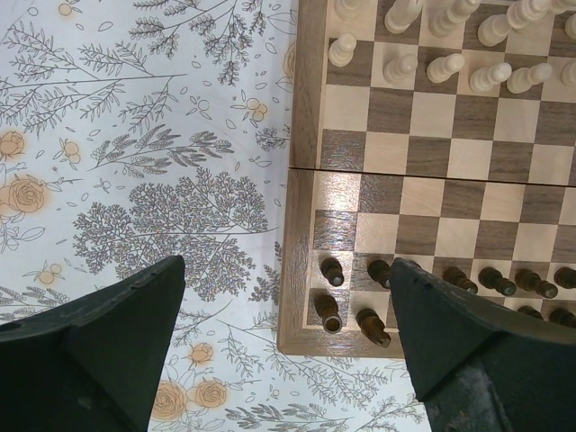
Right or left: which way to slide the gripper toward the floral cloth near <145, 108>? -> left
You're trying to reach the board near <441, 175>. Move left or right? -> right
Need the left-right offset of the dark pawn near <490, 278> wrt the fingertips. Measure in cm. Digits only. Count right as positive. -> 15.1
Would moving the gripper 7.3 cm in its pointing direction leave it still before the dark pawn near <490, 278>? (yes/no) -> no
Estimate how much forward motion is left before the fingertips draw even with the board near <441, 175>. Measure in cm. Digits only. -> 10.6
